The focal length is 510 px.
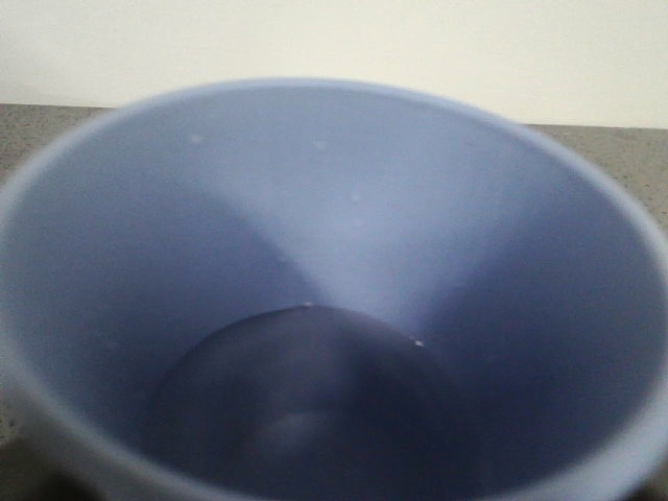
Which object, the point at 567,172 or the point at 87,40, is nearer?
the point at 567,172

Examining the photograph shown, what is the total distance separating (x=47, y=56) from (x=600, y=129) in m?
0.353

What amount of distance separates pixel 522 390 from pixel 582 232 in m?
0.027

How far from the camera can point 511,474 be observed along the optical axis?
2.98 inches

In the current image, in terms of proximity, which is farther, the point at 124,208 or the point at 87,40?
the point at 87,40

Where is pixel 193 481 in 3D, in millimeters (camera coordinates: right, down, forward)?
(-24, 42, 90)

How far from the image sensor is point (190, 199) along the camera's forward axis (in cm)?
9.3

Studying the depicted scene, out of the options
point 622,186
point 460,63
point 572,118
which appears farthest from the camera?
point 572,118

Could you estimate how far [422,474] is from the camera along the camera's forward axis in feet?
0.327

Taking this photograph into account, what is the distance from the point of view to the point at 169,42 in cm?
30.7

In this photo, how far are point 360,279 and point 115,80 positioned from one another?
27.4 cm

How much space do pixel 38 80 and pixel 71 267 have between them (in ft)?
0.987

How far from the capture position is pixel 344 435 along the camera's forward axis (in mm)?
106

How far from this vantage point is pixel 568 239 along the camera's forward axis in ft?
0.243

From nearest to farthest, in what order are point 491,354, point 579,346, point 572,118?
point 579,346
point 491,354
point 572,118

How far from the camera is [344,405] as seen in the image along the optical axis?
10.8 centimetres

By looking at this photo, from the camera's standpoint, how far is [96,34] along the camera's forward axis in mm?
302

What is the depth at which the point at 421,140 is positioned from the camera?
0.092m

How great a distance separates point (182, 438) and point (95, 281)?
31 millimetres

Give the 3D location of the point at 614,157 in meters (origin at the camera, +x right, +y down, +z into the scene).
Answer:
(0.173, -0.050, 0.318)

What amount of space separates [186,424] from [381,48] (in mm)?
276

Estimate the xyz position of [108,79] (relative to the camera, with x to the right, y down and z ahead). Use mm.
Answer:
(-137, -98, 319)

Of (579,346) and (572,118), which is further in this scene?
(572,118)
